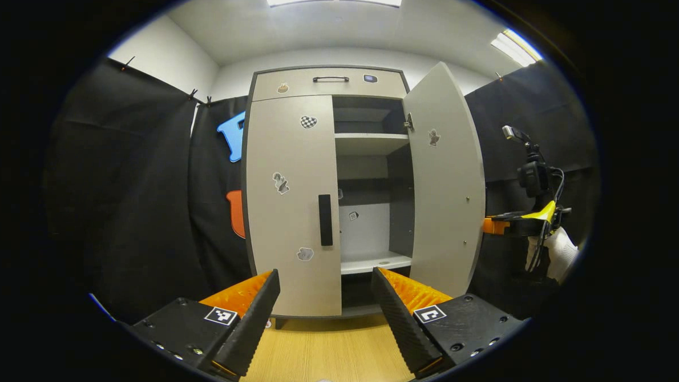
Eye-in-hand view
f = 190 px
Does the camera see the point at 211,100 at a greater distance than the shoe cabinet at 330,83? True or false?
True.

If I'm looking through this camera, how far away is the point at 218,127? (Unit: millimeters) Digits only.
840

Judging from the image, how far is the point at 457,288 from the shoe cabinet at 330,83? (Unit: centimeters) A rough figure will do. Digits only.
71

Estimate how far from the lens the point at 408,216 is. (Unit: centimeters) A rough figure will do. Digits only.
59

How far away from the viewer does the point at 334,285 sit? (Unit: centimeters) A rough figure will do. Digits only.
47

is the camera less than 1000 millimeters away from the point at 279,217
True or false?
True.

